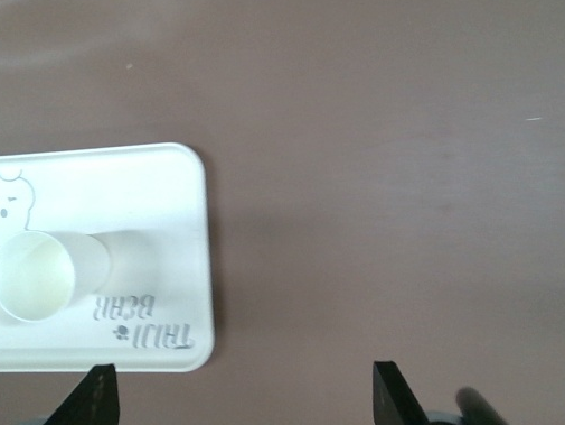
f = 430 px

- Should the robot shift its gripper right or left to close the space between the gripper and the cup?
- left
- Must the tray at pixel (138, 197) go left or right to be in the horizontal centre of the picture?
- right
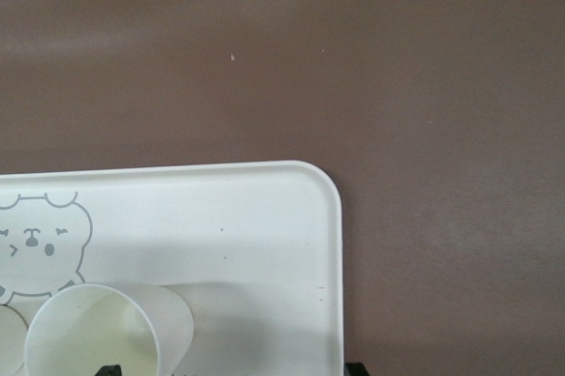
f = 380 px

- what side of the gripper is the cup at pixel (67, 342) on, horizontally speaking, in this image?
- left
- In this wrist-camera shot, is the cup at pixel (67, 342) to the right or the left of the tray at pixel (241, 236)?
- left
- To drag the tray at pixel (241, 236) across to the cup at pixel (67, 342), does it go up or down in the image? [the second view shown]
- down
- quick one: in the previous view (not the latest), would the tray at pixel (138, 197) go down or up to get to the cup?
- down
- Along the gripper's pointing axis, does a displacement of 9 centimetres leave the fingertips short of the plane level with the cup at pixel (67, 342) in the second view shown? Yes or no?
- no
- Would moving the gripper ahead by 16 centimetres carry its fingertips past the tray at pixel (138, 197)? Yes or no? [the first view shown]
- no
